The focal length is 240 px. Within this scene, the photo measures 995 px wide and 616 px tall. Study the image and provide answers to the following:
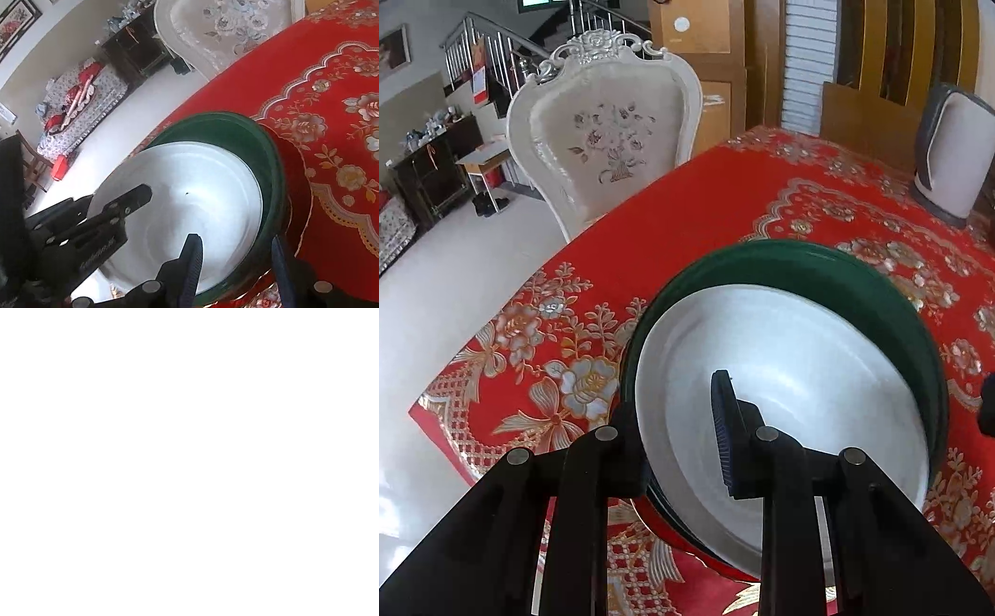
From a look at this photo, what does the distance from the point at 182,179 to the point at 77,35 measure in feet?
13.284

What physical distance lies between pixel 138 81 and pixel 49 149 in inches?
62.56

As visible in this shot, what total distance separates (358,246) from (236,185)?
116 millimetres

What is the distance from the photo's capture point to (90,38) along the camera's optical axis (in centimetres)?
336.0

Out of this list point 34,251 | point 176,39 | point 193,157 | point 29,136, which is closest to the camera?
point 34,251

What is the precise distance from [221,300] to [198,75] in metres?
2.434

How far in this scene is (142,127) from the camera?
234.9 cm

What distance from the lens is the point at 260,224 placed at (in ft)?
0.479

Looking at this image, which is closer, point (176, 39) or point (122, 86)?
point (176, 39)

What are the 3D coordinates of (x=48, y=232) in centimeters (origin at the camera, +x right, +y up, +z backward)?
(-12.8, -6.3, -17.9)

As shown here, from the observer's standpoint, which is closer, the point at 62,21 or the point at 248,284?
the point at 248,284

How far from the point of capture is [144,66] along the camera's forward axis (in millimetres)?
3173

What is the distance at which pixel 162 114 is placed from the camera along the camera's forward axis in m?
2.281

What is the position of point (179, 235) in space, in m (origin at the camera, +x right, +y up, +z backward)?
(-0.010, -0.068, -0.197)

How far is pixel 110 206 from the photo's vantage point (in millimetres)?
193

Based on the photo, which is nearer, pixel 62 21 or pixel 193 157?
pixel 193 157

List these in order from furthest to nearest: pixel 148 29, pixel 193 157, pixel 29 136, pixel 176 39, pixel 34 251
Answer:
pixel 29 136
pixel 148 29
pixel 176 39
pixel 193 157
pixel 34 251

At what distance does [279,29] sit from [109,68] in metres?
2.881

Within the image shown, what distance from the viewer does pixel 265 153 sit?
0.171 metres

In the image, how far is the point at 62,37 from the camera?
3190 mm

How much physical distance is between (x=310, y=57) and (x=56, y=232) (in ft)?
1.397

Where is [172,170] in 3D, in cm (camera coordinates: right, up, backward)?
(-1.5, -1.4, -21.3)

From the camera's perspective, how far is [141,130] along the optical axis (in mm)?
2346
